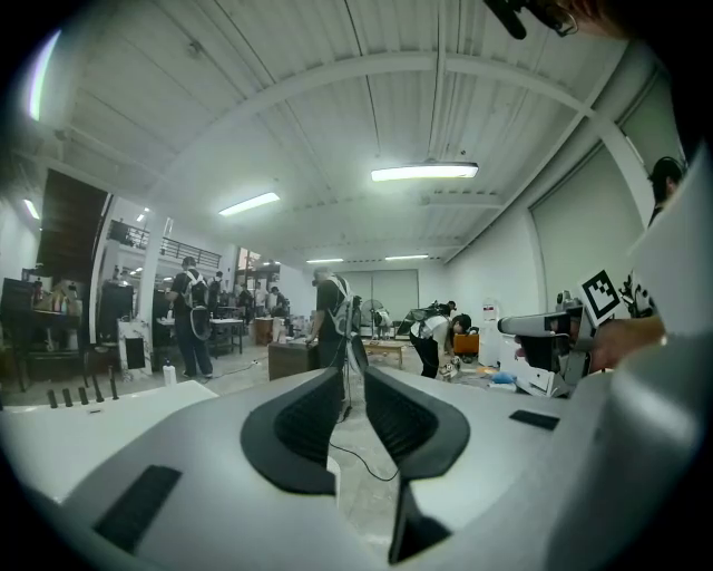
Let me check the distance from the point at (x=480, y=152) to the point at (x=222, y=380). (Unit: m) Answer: 4.43 meters
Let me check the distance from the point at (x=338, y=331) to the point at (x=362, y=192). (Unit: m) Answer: 2.02 meters
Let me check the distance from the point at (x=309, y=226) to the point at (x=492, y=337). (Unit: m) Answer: 4.18 meters
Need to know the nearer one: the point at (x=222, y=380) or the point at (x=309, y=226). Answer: the point at (x=222, y=380)
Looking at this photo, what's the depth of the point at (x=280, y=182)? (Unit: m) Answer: 2.02 meters
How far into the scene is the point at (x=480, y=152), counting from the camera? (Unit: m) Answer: 1.33 meters
